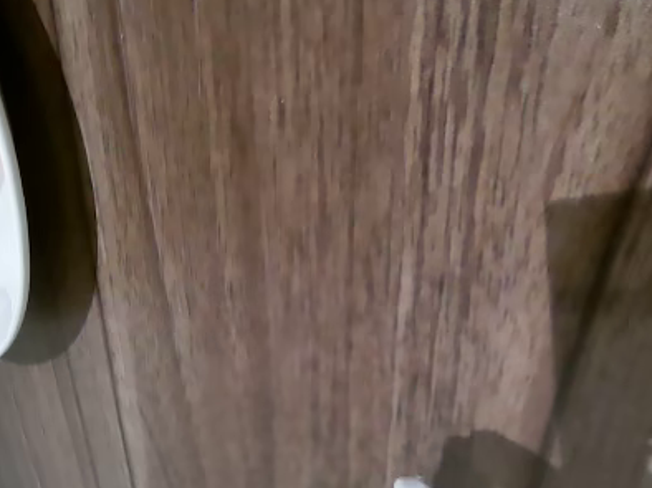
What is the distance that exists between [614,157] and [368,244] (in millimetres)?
45

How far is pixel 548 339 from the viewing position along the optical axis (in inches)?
3.79

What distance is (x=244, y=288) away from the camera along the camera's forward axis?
135 millimetres

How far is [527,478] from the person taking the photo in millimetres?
106

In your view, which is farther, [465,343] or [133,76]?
[133,76]

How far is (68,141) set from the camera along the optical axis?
15.4 centimetres

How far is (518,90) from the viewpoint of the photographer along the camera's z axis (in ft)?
0.29

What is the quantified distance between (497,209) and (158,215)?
0.09 metres

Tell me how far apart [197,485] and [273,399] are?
2.10 inches

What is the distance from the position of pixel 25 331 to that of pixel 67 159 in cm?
7.7

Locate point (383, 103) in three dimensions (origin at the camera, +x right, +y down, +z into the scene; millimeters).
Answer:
(10, -24, 102)

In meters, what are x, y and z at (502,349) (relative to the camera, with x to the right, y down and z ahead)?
(0.031, 0.019, 0.102)

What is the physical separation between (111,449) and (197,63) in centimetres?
13.7

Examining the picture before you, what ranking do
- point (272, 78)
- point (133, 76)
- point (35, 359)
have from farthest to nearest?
point (35, 359) > point (133, 76) > point (272, 78)

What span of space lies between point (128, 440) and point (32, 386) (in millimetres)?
52

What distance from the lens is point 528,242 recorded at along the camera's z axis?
94 mm

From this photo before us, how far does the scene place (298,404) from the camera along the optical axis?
13.6cm

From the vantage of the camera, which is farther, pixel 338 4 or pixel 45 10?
pixel 45 10

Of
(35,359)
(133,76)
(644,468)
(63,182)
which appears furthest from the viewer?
(35,359)

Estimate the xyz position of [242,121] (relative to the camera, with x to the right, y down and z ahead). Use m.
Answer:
(-0.017, -0.025, 0.121)

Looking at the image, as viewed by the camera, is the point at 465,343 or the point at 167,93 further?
the point at 167,93

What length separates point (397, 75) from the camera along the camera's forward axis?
9.9cm

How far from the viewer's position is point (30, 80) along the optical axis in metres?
0.15
